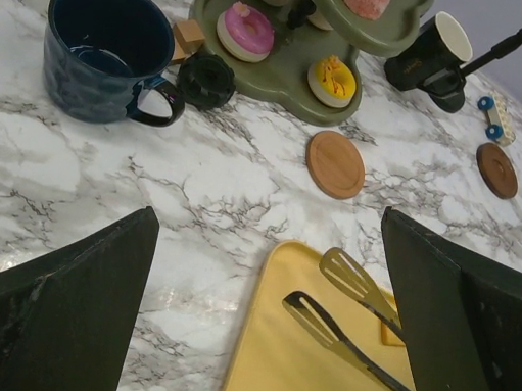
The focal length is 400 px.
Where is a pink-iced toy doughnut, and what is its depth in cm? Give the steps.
Position in the image: (245, 32)
Opposite edges: (224, 12), (267, 55)
Span in pixels = √((267 - 224)² + (55 - 12)²) = 61 px
Actual span ≈ 6.6 cm
Depth = focal length × actual span / span in pixels = 400 × 6.6 / 61 = 43.3 cm
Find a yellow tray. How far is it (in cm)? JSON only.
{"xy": [279, 372], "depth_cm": 35.9}
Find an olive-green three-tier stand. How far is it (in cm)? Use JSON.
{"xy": [275, 79], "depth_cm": 48.3}
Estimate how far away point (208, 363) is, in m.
0.330
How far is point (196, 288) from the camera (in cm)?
34.7
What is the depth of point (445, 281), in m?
0.092
